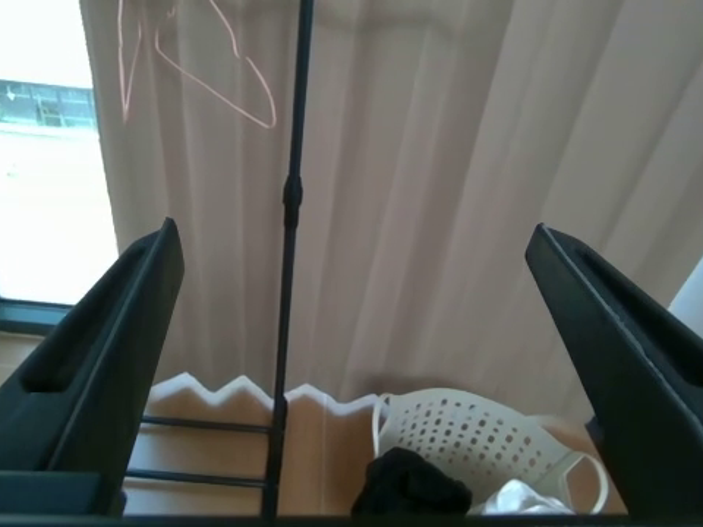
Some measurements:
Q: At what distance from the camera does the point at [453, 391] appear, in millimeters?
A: 1257
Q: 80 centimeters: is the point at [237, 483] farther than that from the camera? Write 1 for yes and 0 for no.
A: 1
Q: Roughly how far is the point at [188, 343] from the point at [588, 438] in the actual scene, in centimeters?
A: 129.0
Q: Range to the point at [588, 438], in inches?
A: 61.7
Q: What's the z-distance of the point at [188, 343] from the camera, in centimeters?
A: 136.7
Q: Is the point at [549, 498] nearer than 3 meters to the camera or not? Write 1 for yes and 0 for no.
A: 1
